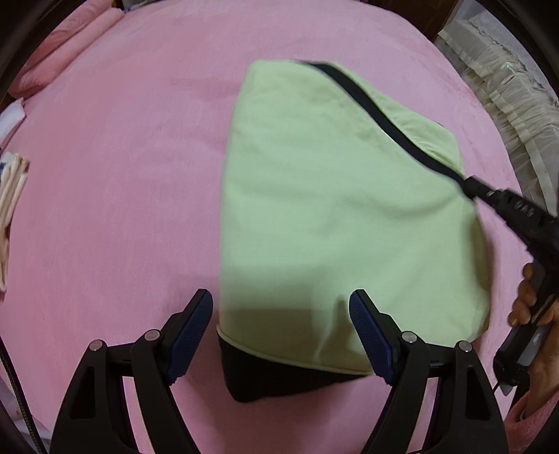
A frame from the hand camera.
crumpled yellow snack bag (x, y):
no crumpled yellow snack bag in this image
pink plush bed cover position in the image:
column 122, row 174
